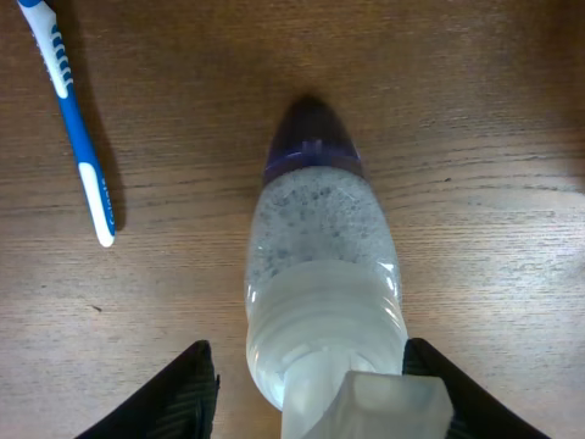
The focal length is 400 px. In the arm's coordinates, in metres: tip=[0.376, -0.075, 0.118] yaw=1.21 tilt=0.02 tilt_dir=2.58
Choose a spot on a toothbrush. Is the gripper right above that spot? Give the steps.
Toothbrush: pixel (56, 55)
Where the gripper would land: (310, 182)
Gap right in the image ≈ -0.110 m
Gap up in the image ≈ 0.063 m
Image right, in the arm's axes = (cos(yaw), sin(yaw)) = (cos(1.21), sin(1.21)) = (0.353, 0.936)
Image up, in the arm's axes = (-sin(yaw), cos(yaw)) = (-0.936, 0.353)
Move = gap right * image right + gap up * image up = -0.110 * (0.353, 0.936) + 0.063 * (-0.936, 0.353) = (-0.098, -0.081) m
Goal = tip + move = (0.376, -0.075) + (-0.098, -0.081) = (0.278, -0.156) m
Length of the move = sqrt((-0.098)^2 + (-0.081)^2) = 0.127 m
Lined up (within 0.02 m)? 0.127 >= 0.02, so no
